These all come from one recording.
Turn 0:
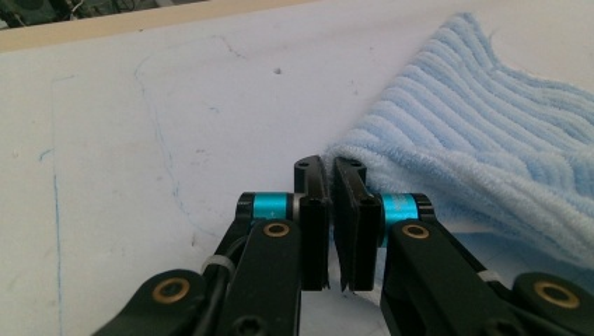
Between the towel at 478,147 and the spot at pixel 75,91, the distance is 25.9 cm.
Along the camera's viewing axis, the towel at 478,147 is 18.2 cm out.
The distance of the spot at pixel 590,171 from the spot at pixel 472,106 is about 7.2 cm.
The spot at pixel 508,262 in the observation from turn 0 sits 13.4 cm from the camera.
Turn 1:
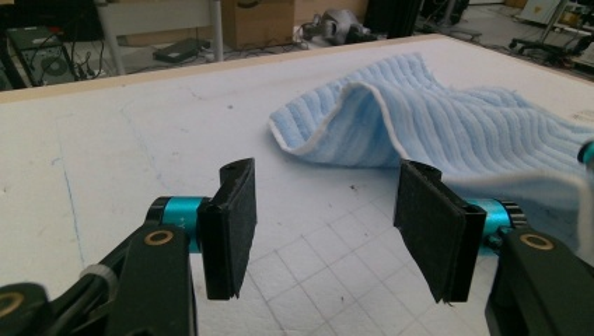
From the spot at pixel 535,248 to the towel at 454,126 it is 19.9 cm.
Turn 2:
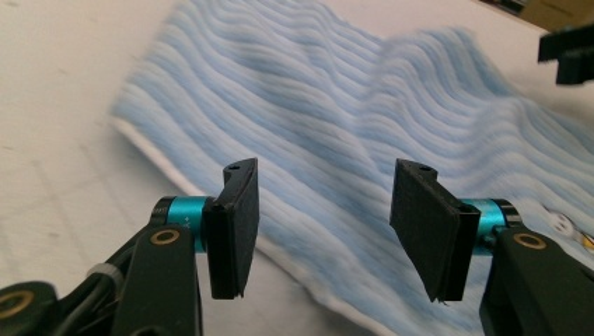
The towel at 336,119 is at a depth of 18.3 cm.
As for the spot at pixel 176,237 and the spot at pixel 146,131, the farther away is the spot at pixel 146,131.
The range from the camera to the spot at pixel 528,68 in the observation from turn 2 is 32.1 cm.
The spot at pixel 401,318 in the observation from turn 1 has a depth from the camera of 15.2 cm.
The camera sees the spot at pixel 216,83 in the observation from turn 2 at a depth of 19.2 cm.
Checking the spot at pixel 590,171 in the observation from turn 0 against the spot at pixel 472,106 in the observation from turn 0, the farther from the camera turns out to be the spot at pixel 472,106 in the observation from turn 0.
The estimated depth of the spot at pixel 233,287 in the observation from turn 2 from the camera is 7.5 cm.
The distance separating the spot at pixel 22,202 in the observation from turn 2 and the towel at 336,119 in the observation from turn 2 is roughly 15.8 cm.
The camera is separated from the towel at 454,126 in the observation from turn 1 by 24.0 cm.
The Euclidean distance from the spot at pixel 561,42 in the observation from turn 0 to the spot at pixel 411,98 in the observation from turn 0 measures 19.6 cm.
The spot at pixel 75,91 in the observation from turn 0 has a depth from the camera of 19.9 cm.
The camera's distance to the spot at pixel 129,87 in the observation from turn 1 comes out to 32.4 cm.
